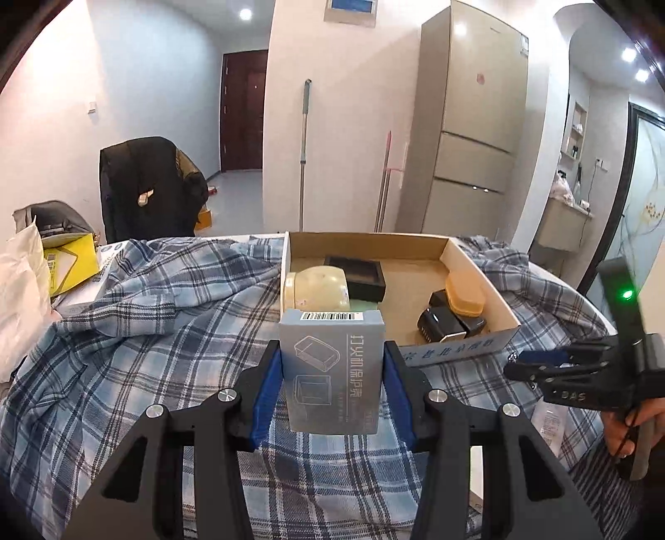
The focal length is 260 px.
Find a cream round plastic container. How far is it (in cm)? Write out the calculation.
Location: (318, 289)
Edges: (283, 288), (347, 288)
Size in pixels = 347 − 283 = 64 px
Actual size ≈ 4.6 cm
Depth = focal length × actual size ÷ size in pixels = 260 × 4.6 ÷ 64 = 18.7 cm
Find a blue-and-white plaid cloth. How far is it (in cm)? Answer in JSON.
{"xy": [146, 332], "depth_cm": 19.1}
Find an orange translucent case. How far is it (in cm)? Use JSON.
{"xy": [466, 291], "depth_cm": 25.7}
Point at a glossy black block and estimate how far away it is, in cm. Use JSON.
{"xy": [441, 326], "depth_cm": 22.2}
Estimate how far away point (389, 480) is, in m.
0.132
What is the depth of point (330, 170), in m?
1.541
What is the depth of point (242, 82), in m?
2.973
